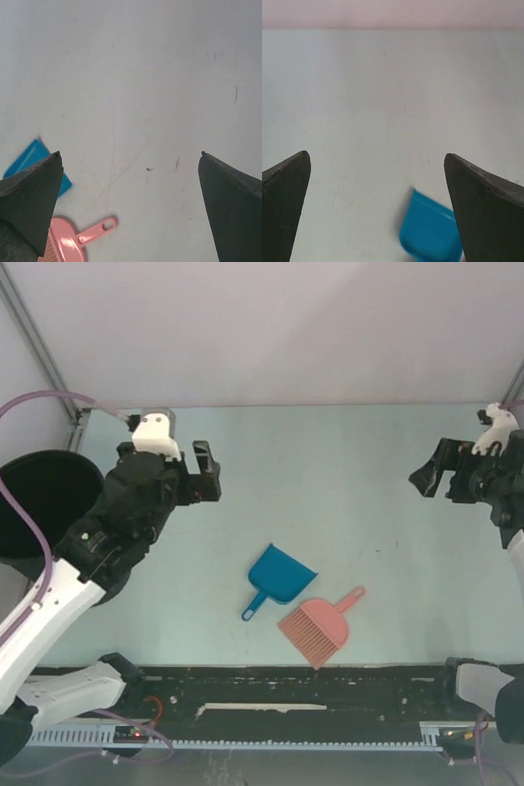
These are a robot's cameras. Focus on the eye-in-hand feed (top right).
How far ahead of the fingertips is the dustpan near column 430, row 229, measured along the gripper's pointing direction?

Moving straight along its axis, the tool tip reaches the level of the dustpan near column 430, row 229 after 5.6 centimeters.

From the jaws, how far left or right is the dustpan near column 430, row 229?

The TCP must translate sideways to align with the dustpan near column 430, row 229, by 9.8 centimeters right.

